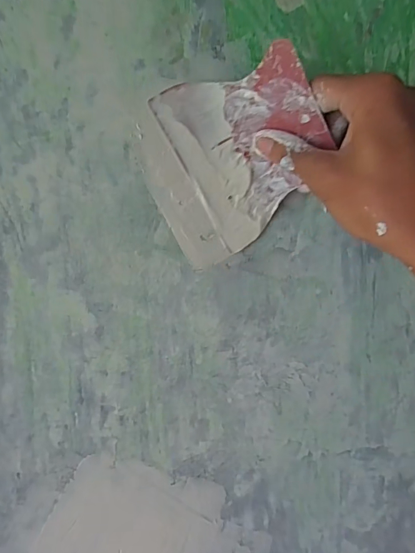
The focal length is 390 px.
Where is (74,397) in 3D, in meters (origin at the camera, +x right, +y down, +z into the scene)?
(-0.095, 0.087, 0.280)

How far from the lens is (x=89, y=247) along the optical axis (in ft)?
0.898

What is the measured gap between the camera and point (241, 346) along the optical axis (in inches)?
12.24

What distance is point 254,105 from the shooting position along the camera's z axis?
0.274 m

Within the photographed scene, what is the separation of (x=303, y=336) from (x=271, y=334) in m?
0.029

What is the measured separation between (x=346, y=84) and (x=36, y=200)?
0.681 feet

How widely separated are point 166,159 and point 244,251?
0.090 m

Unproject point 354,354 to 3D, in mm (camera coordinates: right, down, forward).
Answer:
(128, 67, 340)

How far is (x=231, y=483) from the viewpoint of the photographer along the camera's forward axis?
0.321 metres

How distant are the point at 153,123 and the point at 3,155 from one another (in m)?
0.101

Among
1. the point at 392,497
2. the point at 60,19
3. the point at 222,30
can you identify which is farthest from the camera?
the point at 392,497

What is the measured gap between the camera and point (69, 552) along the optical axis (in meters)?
0.288

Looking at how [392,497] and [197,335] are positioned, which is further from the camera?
[392,497]

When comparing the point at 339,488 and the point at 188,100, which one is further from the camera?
the point at 339,488

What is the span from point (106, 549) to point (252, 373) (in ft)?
0.562

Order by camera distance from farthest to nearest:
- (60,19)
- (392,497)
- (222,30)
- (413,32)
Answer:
1. (392,497)
2. (413,32)
3. (222,30)
4. (60,19)

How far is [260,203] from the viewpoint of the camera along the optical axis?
0.300 metres

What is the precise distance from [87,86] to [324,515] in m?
0.393

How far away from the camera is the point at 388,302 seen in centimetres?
34.5

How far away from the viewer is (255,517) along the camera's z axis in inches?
12.96

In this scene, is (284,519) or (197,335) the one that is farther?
(284,519)

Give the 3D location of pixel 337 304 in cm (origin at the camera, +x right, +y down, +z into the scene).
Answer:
(10.9, 2.4, 33.0)

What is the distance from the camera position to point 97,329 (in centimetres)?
28.0
